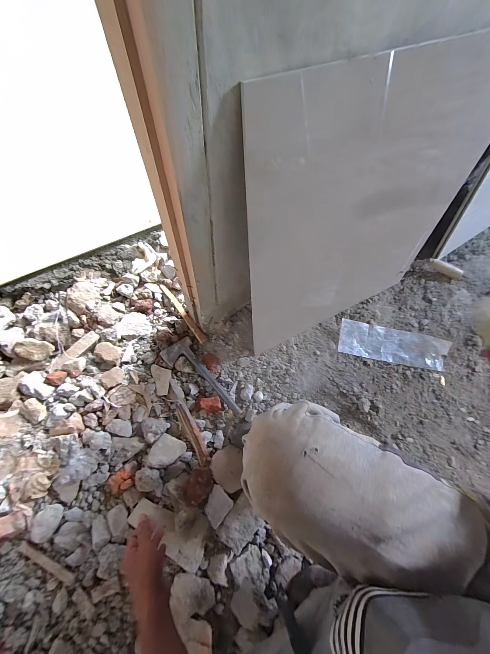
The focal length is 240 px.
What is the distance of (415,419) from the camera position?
71.0cm

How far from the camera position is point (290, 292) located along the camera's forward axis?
795mm

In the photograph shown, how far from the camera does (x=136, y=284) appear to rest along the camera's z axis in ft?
2.68

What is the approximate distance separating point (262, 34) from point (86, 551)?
915mm

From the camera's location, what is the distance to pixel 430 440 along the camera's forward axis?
68.4 cm

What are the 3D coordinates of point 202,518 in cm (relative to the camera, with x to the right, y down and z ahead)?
(-10.2, 46.3, 58.2)

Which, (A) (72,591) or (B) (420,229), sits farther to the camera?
(B) (420,229)

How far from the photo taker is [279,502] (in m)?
0.23

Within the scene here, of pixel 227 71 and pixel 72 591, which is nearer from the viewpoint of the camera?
pixel 227 71

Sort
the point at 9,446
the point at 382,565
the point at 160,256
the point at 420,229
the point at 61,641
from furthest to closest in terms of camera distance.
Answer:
the point at 160,256, the point at 420,229, the point at 9,446, the point at 61,641, the point at 382,565

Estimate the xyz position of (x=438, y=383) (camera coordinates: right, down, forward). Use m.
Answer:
(0.604, 0.176, 0.752)

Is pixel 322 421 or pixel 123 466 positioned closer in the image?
pixel 322 421

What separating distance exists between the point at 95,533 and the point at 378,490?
0.63m

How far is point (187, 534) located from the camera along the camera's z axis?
1.856ft

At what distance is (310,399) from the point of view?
71.5cm

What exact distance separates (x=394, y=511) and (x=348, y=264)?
0.69 metres

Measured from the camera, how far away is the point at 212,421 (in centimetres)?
67.4

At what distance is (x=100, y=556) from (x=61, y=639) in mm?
134

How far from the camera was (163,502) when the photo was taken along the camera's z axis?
0.59m

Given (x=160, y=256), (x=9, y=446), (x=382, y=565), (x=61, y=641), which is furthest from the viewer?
(x=160, y=256)

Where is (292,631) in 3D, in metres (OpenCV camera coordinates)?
(0.072, 0.461, 0.366)

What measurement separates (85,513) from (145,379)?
324 mm

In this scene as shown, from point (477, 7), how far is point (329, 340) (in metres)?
0.66
